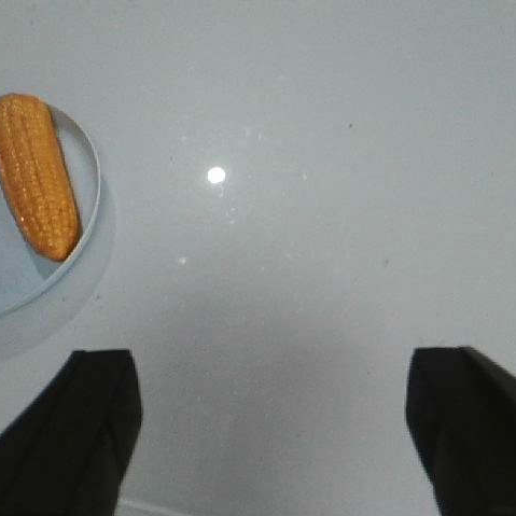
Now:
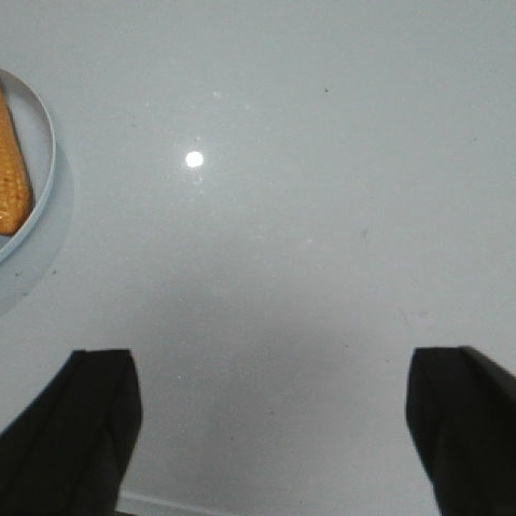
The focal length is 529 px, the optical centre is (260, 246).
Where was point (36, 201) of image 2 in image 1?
[83, 230]
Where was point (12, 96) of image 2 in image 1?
[62, 130]
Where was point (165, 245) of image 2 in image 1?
[201, 273]
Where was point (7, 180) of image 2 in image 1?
[61, 210]
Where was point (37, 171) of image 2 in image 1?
[84, 201]
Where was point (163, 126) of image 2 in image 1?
[201, 161]
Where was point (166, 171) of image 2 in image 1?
[203, 204]
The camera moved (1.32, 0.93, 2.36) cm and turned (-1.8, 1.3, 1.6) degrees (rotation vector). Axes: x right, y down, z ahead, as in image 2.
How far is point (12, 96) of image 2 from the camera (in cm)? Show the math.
Same point in image 1: (62, 130)
Lens distortion: small
Corrected for the turn = (62, 130) rotated by (1.8, -1.3, -1.6) degrees = (43, 117)
Parallax in x = 43 - 12 = 31 px
Pixels from centre = 43 - 260 = -217 px
Depth = (focal length * move right - pixels from centre * move ahead) / parallax = (529 * 1.32 - (-217) * 2.36) / 31 = (698.28 - (-512.12)) / 31 = 1210.4 / 31 = 39.0 cm
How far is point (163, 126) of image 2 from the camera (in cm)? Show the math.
Same point in image 1: (201, 161)
Lens distortion: small
Corrected for the turn = (201, 161) rotated by (1.8, -1.3, -1.6) degrees = (186, 145)
Parallax in x = 186 - 163 = 23 px
Pixels from centre = 186 - 260 = -74 px
Depth = (focal length * move right - pixels from centre * move ahead) / parallax = (529 * 1.32 - (-74) * 2.36) / 23 = (698.28 - (-174.64)) / 23 = 872.92 / 23 = 38.0 cm
